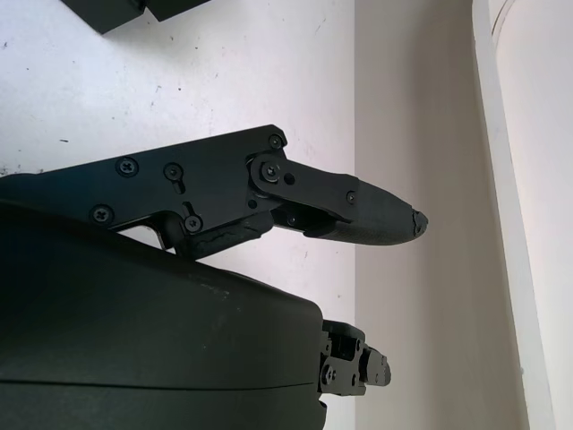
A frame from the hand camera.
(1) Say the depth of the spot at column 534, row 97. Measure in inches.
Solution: 29.8
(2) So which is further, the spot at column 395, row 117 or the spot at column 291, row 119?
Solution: spot at column 395, row 117
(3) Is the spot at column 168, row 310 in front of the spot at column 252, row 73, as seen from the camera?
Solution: yep
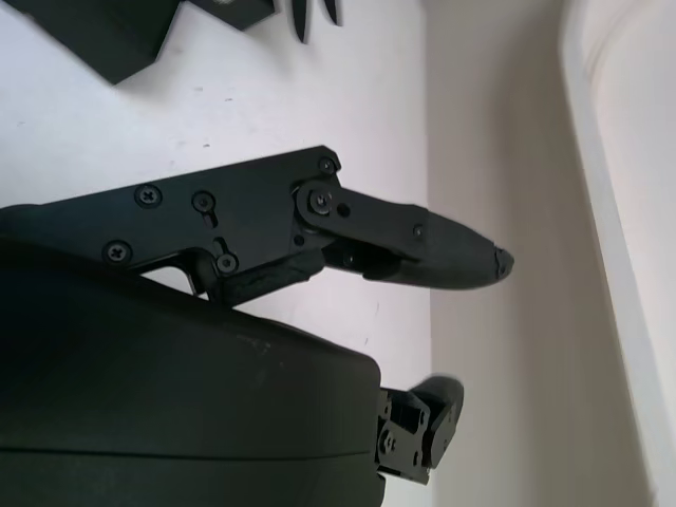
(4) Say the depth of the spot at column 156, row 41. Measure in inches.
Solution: 7.9
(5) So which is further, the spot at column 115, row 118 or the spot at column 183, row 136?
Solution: spot at column 183, row 136
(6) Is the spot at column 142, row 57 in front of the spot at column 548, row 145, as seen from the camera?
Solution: yep
